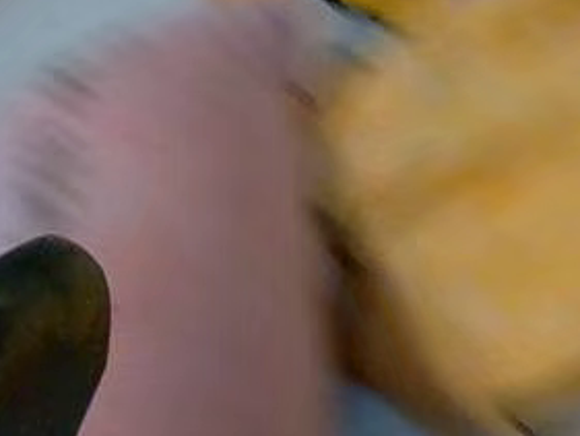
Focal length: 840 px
Give me the direct distance from pixel column 67, row 135 to pixel column 420, row 251. Answer in cm.
10.3 cm
Determine the distance from pixel column 434, row 391 to pixel column 306, row 242. Answer in cm.
6.0 cm
Is pixel column 306, row 242 more remote from the camera than pixel column 23, row 207?
yes
what depth is pixel column 426, row 385 at
Answer in cm.
21.4 cm
If you stretched a string from pixel column 168, row 215 straight to pixel column 23, row 207, how long would it be? Answer in cm.
3.6 cm
